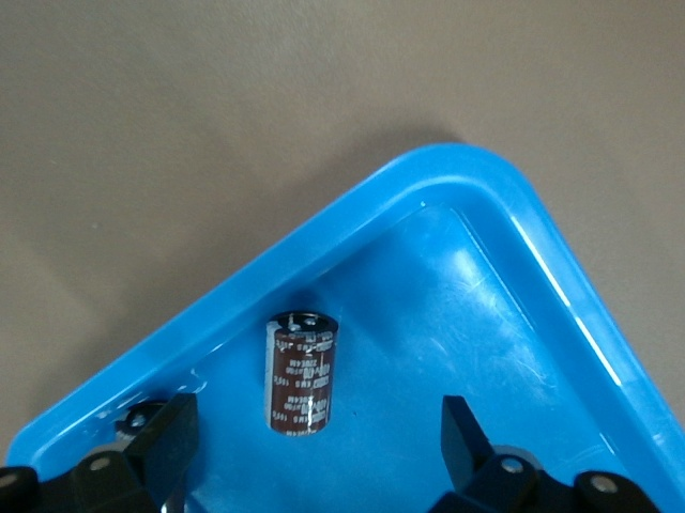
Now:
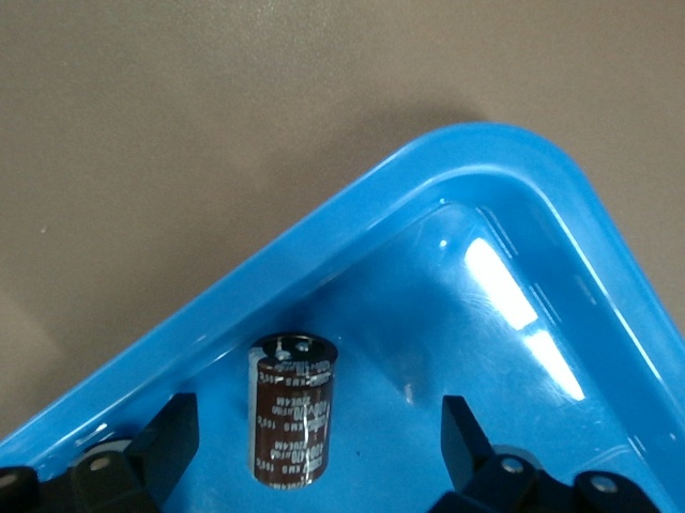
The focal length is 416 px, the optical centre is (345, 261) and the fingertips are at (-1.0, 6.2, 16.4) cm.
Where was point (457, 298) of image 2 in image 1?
[436, 282]
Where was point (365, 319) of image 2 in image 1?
[361, 299]
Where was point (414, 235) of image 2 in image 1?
[401, 231]
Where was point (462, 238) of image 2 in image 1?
[441, 233]
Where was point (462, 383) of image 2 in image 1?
[441, 353]
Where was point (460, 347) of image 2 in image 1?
[440, 323]
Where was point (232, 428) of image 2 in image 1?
[251, 388]
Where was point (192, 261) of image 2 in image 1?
[217, 252]
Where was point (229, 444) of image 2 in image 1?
[247, 404]
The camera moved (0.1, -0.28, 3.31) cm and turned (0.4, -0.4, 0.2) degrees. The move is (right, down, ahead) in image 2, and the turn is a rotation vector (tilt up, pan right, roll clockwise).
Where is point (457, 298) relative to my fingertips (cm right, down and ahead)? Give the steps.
Match in image 1: (436, 282)
Lens distortion: small
Corrected for the turn = (436, 282) rotated by (-0.4, 0.4, -0.2) degrees = (439, 285)
Disparity in x = 439 − 457 = -18 px
Pixels from centre = 439 − 345 = 94 px
Depth = (focal length × move right − pixels from centre × move ahead) ÷ disparity = (416 × 0.1 − 94 × 3.31) ÷ (-18) = (41.6 − 311.14) ÷ (-18) = -269.54 ÷ (-18) = 15.0 cm
Right of the camera = (x − centre x) × depth ÷ focal length = (457 − 345) × 15.0 ÷ 416 = 4.0 cm
Down from the camera = (y − centre y) × depth ÷ focal length = (298 − 261) × 15.0 ÷ 416 = 1.3 cm
Offset = (right, down, depth) − fingertips = (4.0, 1.3, 15.0) − (-1.0, 6.2, 16.4) = (5.0, -4.9, -1.4) cm
Between the fingers? no
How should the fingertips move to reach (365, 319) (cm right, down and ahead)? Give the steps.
Match in image 1: (361, 299)
Lens distortion: small
Corrected for the turn = (361, 299) rotated by (-0.4, 0.4, -0.2) degrees = (364, 302)
Disparity in y = 302 − 319 = -17 px
Pixels from centre = 302 − 261 = 41 px
Depth = (focal length × move down − pixels from centre × move ahead) ÷ disparity = (416 × (-0.28) − 41 × 3.31) ÷ (-17) = (-116.48 − 135.71) ÷ (-17) = -252.19 ÷ (-17) = 14.8 cm
Right of the camera = (x − centre x) × depth ÷ focal length = (365 − 345) × 14.8 ÷ 416 = 0.7 cm
Down from the camera = (y − centre y) × depth ÷ focal length = (319 − 261) × 14.8 ÷ 416 = 2.1 cm
Offset = (right, down, depth) − fingertips = (0.7, 2.1, 14.8) − (-1.0, 6.2, 16.4) = (1.7, -4.1, -1.6) cm
Between the fingers? no
